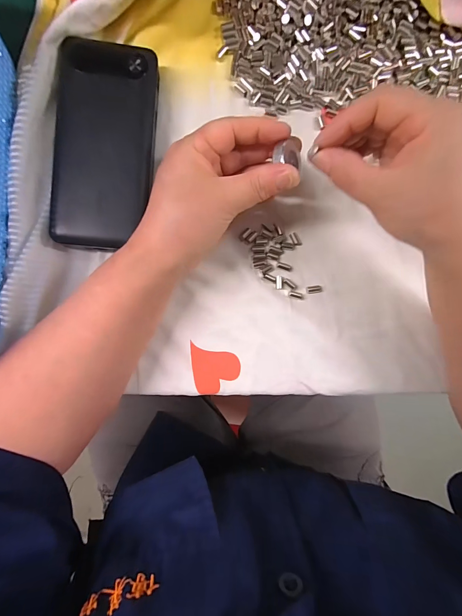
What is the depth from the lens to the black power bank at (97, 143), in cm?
24.0
